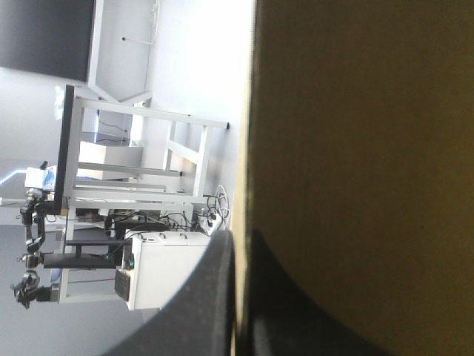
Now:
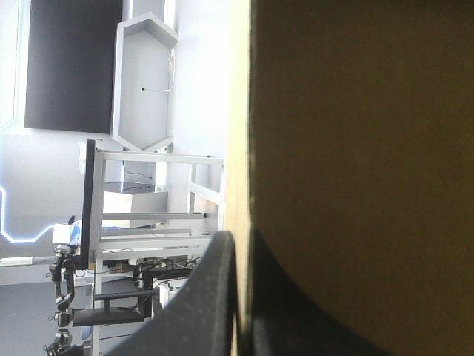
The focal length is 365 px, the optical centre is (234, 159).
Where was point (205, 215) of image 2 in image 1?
[181, 173]
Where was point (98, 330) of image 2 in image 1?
[67, 273]
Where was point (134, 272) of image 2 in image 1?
[106, 222]
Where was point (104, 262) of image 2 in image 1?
[76, 210]
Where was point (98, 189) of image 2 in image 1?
[75, 137]
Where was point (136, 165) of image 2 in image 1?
[112, 116]
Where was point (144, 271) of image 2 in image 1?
[116, 222]
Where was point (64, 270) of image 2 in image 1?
[34, 214]
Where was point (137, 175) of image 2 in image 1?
[112, 127]
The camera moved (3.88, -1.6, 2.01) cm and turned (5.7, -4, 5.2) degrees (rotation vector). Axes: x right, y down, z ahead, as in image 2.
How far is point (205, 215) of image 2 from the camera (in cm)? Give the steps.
Same point in image 1: (181, 173)
Lens distortion: small
Without the rotation = (181, 173) rotated by (-5.7, 4, -5.2) degrees = (210, 213)
Shift in x = 210 - 205 = 5 px, too small to triangulate
Estimated depth ≈ 350.5 cm
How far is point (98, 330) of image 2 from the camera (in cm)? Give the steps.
Same point in image 1: (67, 273)
Lens distortion: small
Without the rotation = (67, 273) rotated by (-5.7, 4, -5.2) degrees = (104, 324)
Shift in x = 104 - 98 = 6 px, too small to triangulate
Estimated depth ≈ 267.9 cm
